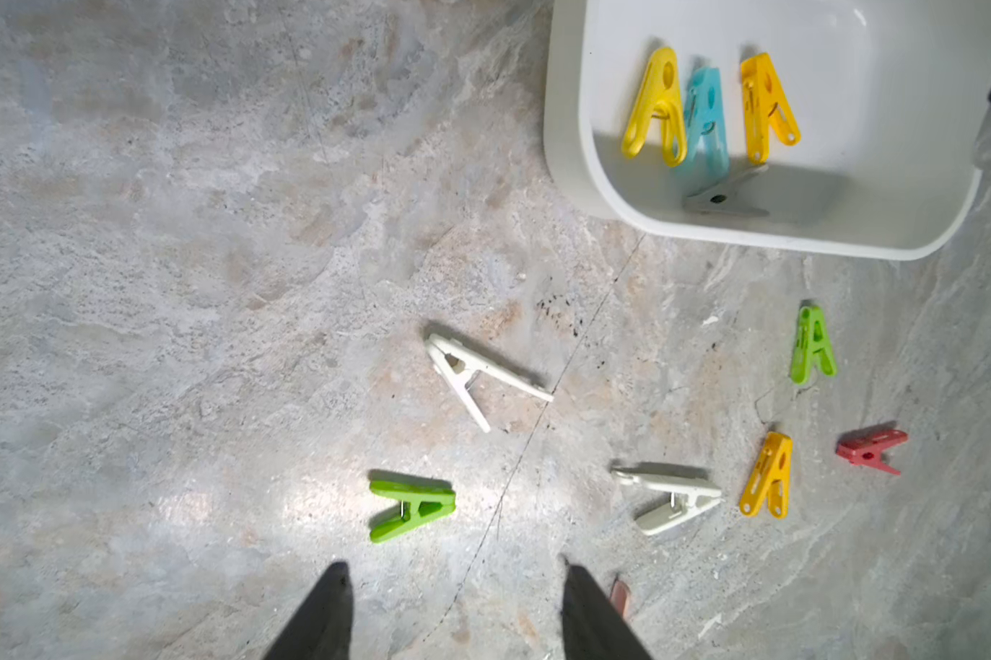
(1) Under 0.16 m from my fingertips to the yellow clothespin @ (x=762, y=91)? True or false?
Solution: False
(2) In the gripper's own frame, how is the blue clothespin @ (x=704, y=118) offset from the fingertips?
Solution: 0.142 m to the right; 0.053 m up; 0.232 m forward
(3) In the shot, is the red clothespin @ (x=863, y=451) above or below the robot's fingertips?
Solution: Above
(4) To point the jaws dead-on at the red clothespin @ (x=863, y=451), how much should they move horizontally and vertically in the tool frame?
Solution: 0.287 m to the right; 0.151 m down
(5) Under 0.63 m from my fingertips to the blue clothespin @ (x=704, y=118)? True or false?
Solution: True
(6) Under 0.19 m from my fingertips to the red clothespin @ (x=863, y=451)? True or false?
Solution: False
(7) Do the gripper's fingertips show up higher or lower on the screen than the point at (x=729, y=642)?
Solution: Higher
